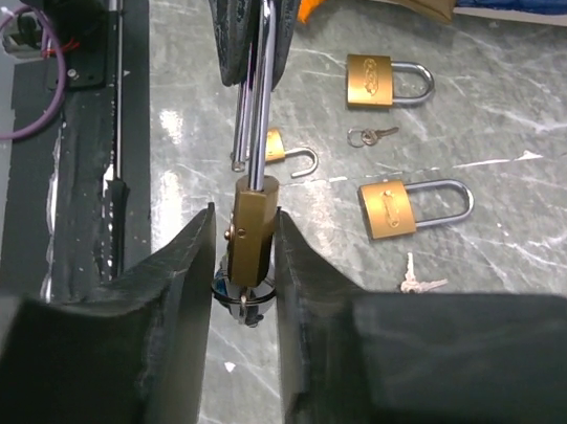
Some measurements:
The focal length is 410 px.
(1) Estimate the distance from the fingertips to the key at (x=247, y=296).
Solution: 0.034 m.
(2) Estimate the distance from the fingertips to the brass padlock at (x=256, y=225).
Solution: 0.038 m.
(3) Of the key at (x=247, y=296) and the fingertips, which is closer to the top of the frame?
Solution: The fingertips.
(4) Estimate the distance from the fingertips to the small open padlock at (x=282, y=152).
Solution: 0.304 m.
